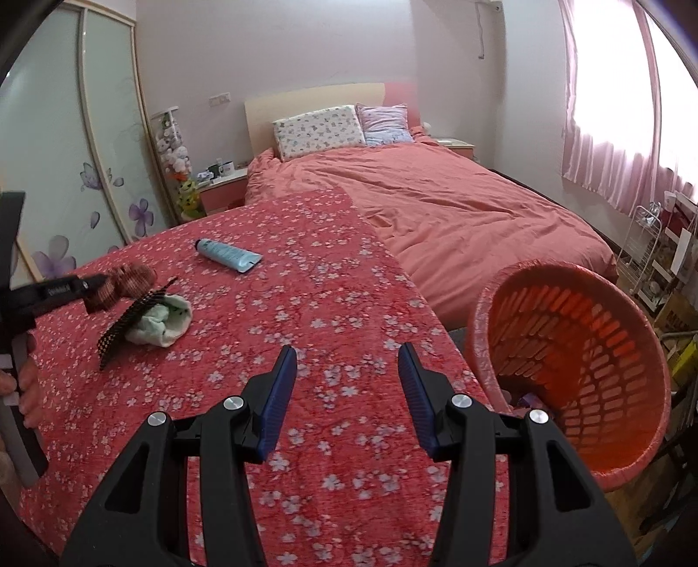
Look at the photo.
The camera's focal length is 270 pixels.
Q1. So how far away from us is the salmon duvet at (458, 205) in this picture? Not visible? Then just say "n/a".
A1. 0.964 m

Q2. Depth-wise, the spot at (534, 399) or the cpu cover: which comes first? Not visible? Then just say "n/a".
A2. n/a

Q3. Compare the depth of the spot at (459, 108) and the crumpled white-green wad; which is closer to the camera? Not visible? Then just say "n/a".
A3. the crumpled white-green wad

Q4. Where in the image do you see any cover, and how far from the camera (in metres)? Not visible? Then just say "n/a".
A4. (320, 305), 0.237 m

